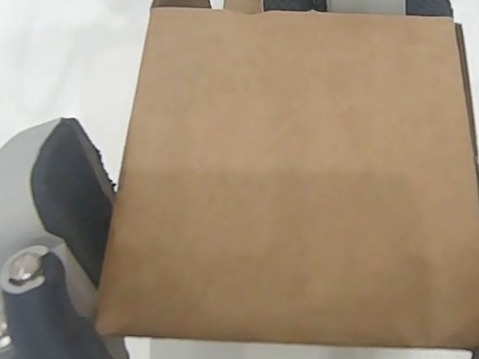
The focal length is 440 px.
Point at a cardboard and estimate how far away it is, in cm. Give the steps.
Pixel: (301, 194)
Endpoints: (127, 134), (476, 149)
Size in the image = √((476 - 127)² + (149 - 134)²) = 349 px
True size ≈ 8.1 cm
Depth = focal length × true size / size in the image = 440 × 8.1 / 349 = 10.2 cm
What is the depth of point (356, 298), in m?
0.087
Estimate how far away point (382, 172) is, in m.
0.098
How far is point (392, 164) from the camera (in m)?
0.098
